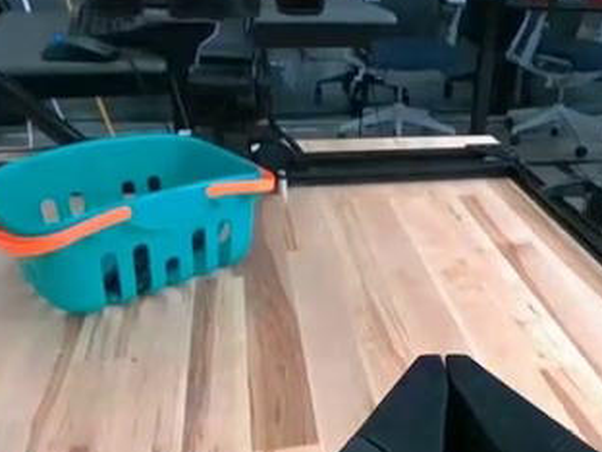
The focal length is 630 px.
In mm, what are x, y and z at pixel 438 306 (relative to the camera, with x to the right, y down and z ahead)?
(126, 73, 554)

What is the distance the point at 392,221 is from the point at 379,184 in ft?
0.35

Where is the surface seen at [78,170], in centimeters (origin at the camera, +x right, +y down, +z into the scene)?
(-21.1, -5.1, 64.0)

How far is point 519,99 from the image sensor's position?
3.53 m

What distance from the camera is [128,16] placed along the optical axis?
528 mm

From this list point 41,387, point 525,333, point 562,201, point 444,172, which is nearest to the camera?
point 41,387

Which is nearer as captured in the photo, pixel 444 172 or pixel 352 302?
pixel 352 302

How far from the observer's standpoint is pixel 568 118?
11.216 ft

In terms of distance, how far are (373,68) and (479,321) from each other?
118.18 inches

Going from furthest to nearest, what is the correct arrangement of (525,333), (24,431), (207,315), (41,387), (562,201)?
(562,201) > (207,315) > (525,333) > (41,387) > (24,431)

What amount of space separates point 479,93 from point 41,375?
9.267 ft

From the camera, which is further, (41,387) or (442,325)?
(442,325)

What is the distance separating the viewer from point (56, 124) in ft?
2.50

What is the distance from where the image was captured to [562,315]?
1.747 feet

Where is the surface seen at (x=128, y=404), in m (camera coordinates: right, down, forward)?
(-0.119, 0.126, 0.450)

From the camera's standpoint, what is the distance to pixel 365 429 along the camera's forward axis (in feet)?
0.24

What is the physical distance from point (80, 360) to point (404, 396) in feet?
1.50

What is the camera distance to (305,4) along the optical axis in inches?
22.39

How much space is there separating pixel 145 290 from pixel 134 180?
14.6 cm

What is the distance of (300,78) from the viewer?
3.62m

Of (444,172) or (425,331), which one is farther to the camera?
(444,172)

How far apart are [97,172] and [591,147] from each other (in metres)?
3.43

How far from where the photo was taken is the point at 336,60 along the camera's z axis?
3545 millimetres
